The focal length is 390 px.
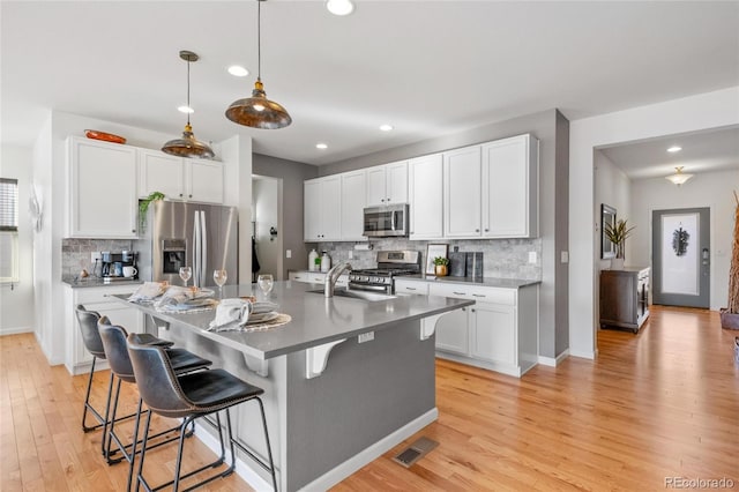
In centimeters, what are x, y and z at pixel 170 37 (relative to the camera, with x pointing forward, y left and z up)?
(251, 130, 136)

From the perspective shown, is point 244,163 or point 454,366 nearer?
point 454,366

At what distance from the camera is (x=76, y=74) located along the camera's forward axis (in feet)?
10.0

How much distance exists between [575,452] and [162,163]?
4.66 metres

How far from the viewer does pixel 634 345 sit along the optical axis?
4684mm

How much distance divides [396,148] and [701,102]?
3.17 m

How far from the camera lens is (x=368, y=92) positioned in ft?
11.3

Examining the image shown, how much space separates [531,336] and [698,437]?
1.48 meters

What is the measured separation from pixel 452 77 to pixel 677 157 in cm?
493

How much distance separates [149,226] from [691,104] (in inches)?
210

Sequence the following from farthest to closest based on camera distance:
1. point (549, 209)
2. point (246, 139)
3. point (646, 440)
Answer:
point (246, 139) > point (549, 209) > point (646, 440)

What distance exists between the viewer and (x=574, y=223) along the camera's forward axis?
4.14 m

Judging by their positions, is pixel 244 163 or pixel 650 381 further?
pixel 244 163

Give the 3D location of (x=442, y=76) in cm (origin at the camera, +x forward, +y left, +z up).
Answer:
(311, -59, 136)

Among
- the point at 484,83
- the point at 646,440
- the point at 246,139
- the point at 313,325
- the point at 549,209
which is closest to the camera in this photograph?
the point at 313,325

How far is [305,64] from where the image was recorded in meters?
2.88

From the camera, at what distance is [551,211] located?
12.7 ft

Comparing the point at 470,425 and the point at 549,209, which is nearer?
the point at 470,425

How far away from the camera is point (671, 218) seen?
25.1 ft

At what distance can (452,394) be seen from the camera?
3.16 m

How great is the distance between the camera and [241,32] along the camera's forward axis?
8.07 feet

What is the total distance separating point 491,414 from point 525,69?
2.60 m

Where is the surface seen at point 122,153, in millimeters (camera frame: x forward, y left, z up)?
(4082, 2608, 984)
